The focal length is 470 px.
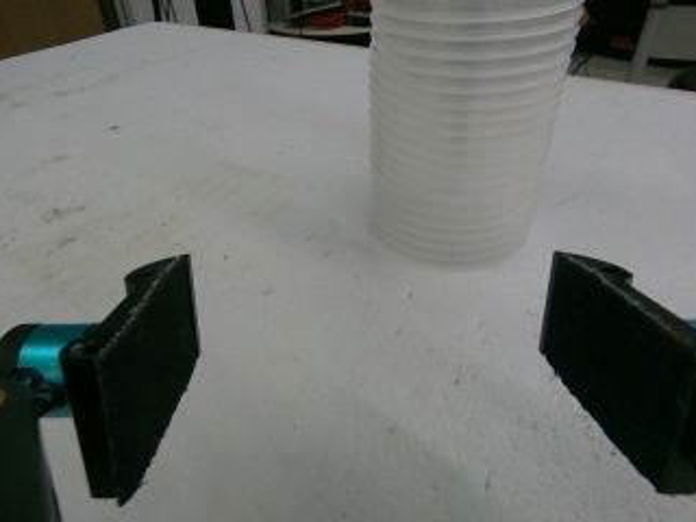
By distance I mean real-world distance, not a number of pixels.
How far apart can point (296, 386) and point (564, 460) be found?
0.260 ft

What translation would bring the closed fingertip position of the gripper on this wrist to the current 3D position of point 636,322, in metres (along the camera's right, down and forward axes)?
(0.044, 0.004, -0.034)

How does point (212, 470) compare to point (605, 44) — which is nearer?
point (212, 470)

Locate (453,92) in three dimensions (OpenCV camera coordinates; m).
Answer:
(0.034, -0.055, 0.155)

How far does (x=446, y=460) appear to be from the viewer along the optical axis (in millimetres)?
132

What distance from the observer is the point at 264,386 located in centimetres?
15.3

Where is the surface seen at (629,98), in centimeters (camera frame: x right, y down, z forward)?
(18.8, -10.9, 32.7)

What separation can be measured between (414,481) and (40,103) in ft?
1.375

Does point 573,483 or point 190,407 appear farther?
point 190,407

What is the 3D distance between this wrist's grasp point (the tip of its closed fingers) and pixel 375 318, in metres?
0.064

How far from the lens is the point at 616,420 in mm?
84

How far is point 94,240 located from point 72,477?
129 mm

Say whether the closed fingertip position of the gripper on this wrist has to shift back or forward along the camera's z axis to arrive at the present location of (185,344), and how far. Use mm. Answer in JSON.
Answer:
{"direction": "back", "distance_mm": 20}

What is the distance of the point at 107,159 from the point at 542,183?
0.836ft

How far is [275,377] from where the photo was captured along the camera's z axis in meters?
0.155

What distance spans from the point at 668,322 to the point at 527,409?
3.05 inches

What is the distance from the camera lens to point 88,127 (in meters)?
0.332

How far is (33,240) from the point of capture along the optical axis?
8.71 inches

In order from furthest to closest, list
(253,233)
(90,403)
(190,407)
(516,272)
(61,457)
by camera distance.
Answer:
1. (253,233)
2. (516,272)
3. (190,407)
4. (61,457)
5. (90,403)

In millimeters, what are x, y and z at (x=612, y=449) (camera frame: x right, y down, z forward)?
(72, 51, 133)

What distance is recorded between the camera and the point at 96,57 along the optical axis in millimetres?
486

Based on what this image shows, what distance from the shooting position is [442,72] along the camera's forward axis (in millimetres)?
152

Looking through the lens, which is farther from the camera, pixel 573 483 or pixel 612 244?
pixel 612 244

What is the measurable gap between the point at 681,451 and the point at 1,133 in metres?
0.419

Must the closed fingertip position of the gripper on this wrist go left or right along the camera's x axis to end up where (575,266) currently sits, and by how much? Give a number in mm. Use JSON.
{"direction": "right", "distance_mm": 42}

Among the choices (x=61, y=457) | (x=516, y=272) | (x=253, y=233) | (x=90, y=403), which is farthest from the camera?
(x=253, y=233)

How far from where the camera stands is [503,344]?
16.3cm
